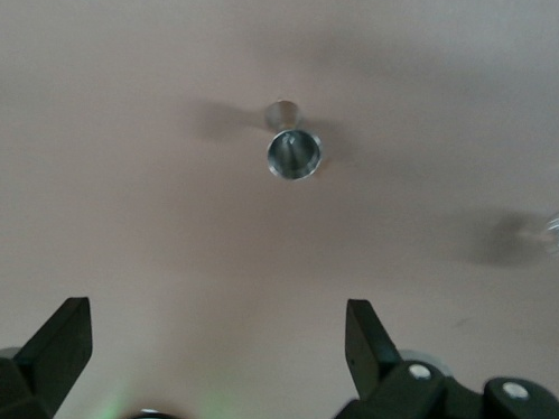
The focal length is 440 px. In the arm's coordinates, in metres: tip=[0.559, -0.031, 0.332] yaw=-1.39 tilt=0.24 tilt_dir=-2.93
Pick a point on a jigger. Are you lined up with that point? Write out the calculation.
Jigger: at (295, 152)
Going straight down, the gripper lands at: (233, 118)
Error right in the picture ≈ 0.056 m
Error up in the picture ≈ -0.008 m
Picture right, in the arm's axes = (cos(yaw), sin(yaw)) = (cos(-1.39), sin(-1.39)) = (0.180, -0.984)
Picture up, in the arm's axes = (-sin(yaw), cos(yaw)) = (0.984, 0.180)
Move = error right × picture right + error up × picture up = 0.056 × (0.180, -0.984) + (-0.008) × (0.984, 0.180) = (0.002, -0.057) m
Target = tip + move = (0.559, -0.031) + (0.002, -0.057) = (0.561, -0.088) m
Distance to move = √(0.002² + (-0.057)²) = 0.057 m
Lined up (within 0.02 m)? 0.057 ≥ 0.02, so no
